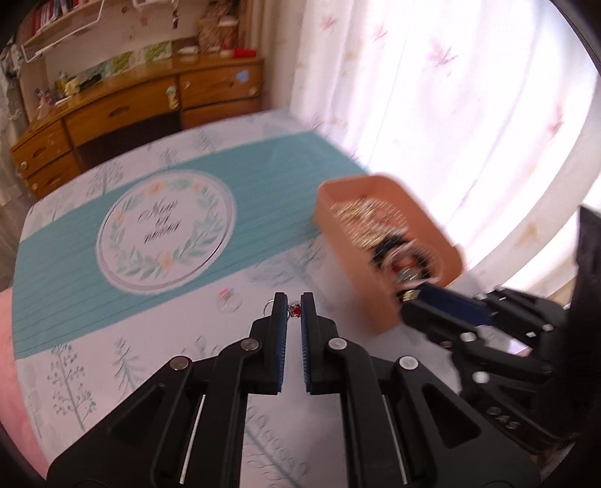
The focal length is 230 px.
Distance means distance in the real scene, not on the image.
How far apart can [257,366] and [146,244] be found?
241 mm

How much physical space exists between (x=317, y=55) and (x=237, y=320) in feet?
2.25

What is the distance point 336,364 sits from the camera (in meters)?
0.07

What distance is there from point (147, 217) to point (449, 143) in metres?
0.51

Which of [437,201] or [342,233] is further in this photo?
[437,201]

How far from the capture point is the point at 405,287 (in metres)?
0.21

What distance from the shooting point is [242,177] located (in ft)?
1.08

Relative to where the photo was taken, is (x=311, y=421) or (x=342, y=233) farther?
(x=342, y=233)

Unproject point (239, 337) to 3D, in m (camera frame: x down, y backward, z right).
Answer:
(0.094, -0.193, -0.051)

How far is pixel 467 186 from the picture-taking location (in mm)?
355

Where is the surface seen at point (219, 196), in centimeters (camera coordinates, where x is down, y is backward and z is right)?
(-5.4, -30.1, -10.3)

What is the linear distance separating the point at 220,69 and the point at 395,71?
672 mm

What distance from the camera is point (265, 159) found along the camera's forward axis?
0.36m

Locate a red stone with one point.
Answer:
[295, 310]

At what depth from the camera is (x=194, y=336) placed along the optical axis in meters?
0.19

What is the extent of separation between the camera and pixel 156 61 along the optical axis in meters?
0.83

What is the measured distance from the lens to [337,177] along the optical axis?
353 millimetres

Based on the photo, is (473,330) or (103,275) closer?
(473,330)
